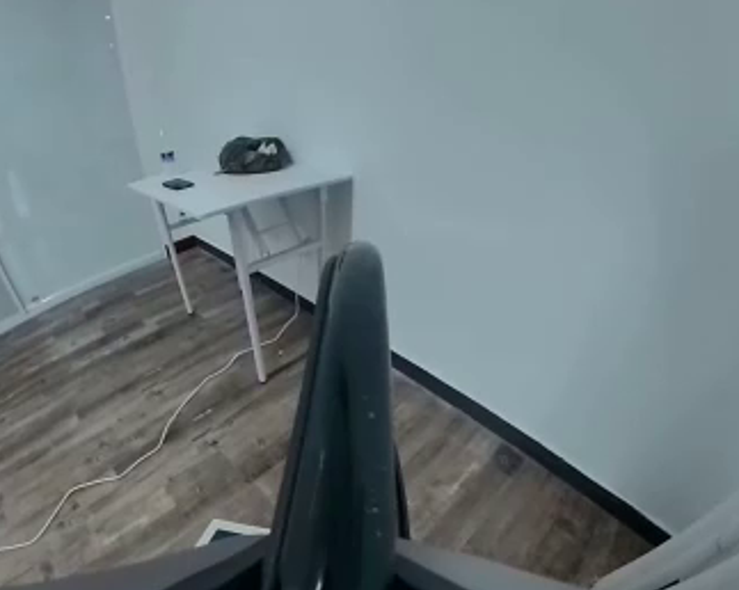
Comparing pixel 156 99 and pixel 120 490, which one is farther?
pixel 156 99

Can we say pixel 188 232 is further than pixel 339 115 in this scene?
Yes

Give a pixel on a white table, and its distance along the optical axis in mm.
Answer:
(257, 200), 1067 mm

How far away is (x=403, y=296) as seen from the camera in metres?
1.358

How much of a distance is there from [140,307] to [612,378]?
2.333m

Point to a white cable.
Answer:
(163, 433)

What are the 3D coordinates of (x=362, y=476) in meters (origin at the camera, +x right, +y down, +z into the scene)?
(-0.001, 0.048, 0.082)

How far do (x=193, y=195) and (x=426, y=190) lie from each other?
2.592 feet

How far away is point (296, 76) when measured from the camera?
127.3cm

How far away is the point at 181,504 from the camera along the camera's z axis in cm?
90.5

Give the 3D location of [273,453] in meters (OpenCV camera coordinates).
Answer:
(-0.340, 0.567, 1.111)

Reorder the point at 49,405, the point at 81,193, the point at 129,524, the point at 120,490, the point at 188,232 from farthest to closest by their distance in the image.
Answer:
the point at 188,232
the point at 81,193
the point at 49,405
the point at 120,490
the point at 129,524

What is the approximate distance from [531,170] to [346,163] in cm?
66.9

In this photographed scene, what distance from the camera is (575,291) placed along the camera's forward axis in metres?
0.927

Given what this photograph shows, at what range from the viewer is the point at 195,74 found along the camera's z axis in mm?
1650

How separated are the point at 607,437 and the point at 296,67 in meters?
1.715

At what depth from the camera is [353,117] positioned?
120.2 centimetres

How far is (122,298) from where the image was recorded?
6.396ft

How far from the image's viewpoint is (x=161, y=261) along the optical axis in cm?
236.5
